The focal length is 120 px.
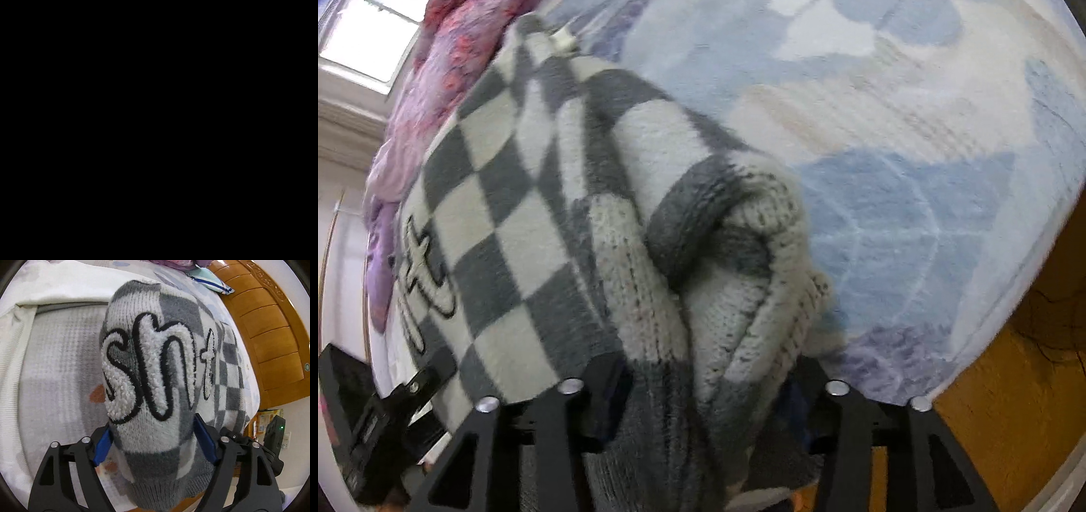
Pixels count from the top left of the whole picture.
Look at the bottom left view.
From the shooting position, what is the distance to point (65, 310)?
0.374 feet

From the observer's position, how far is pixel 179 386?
0.077m

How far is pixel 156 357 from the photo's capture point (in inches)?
2.72

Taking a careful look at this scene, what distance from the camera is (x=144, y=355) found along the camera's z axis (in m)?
0.068

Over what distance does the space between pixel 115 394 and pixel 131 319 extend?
4.9 cm

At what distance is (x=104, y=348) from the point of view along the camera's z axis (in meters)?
0.074

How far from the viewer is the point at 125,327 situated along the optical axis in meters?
0.066

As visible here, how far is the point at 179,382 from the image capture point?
7.7cm

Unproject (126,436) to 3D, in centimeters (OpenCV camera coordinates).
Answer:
(-2.1, 3.6, 7.8)

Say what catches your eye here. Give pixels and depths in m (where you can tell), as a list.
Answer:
- wooden headboard (271, 327)
- grey-and-white checkered knit sweater (155, 368): 0.070 m
- white garment (15, 357)

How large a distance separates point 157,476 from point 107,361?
0.102m

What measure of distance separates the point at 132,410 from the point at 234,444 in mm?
74

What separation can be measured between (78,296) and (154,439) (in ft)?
0.660

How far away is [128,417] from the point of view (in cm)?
7.5

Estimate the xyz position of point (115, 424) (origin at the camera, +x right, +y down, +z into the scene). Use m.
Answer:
(-0.029, 0.028, 0.080)
